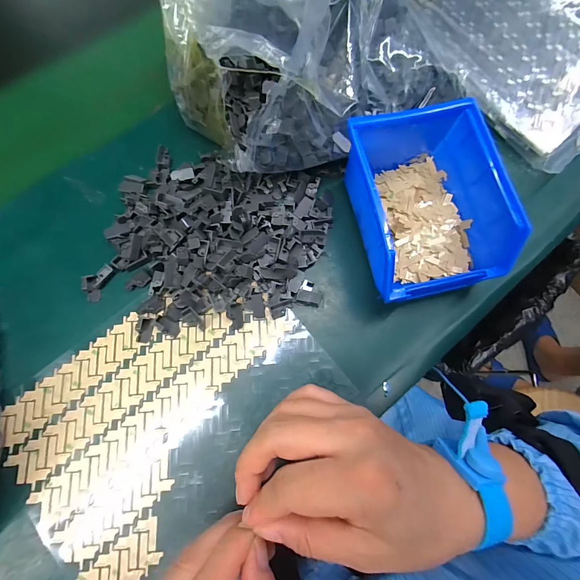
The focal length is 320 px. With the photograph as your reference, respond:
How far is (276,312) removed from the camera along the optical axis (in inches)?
11.09

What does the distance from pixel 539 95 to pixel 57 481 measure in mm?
561

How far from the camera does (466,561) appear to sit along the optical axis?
20.7 cm

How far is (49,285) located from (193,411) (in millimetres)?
168

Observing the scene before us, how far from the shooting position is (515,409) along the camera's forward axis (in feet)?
0.783

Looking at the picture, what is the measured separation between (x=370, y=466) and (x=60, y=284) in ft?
0.939

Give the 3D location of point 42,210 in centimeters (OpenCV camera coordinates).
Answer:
(-22.6, -7.3, 29.5)

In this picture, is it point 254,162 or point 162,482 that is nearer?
point 162,482

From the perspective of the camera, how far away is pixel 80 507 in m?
0.243

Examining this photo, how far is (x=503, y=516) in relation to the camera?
6.53 inches

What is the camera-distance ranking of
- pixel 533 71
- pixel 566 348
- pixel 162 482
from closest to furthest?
pixel 162 482
pixel 533 71
pixel 566 348

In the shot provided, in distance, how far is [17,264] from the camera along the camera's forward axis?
287 mm

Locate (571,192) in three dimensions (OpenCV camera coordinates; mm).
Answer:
(280, -97, 321)

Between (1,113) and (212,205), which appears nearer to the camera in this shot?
(212,205)

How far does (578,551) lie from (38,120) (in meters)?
0.548

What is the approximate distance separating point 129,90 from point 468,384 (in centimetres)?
42.6

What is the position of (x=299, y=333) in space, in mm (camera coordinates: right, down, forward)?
(8, 38, 279)

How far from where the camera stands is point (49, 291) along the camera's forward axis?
0.920 ft

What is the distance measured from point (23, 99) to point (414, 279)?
1.449ft

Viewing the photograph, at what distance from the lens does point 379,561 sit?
5.66 inches

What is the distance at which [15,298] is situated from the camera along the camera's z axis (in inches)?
11.01

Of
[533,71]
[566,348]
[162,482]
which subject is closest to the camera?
[162,482]
